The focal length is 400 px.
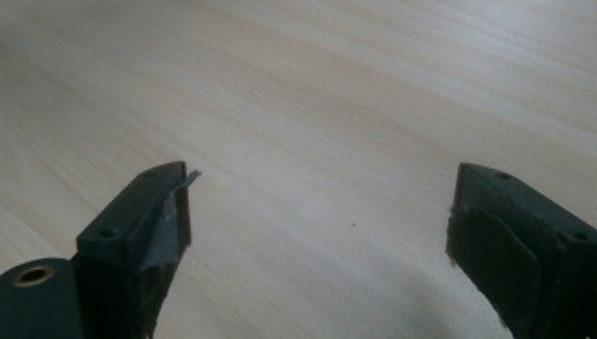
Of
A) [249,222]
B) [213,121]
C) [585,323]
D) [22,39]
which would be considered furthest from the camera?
[22,39]

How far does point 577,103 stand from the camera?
0.158 m

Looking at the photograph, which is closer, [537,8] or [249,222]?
[249,222]

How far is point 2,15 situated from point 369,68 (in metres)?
0.226

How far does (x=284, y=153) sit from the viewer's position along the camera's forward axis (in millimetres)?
161

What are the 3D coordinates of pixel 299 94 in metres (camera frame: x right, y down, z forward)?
(0.000, -0.033, 0.176)

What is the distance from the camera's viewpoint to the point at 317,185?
152 millimetres

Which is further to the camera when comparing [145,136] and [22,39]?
[22,39]

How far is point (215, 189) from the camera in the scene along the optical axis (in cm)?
15.6

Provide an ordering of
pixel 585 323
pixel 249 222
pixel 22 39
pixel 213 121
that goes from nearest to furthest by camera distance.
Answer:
pixel 585 323
pixel 249 222
pixel 213 121
pixel 22 39

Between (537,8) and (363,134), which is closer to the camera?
(363,134)

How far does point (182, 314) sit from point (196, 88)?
0.332 ft

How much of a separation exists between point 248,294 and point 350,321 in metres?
0.034

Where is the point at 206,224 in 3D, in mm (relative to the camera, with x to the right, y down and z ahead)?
(-35, 21, 148)

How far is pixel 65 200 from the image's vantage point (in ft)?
0.525

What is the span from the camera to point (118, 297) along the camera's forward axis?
6.7cm

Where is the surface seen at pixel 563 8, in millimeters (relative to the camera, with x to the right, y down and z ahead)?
(122, -75, 186)

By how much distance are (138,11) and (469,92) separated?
0.181 m

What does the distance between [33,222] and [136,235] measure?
119mm

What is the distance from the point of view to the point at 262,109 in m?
0.174

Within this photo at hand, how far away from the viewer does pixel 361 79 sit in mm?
176

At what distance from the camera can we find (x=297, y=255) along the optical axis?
13.9cm

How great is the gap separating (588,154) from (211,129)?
14.5cm
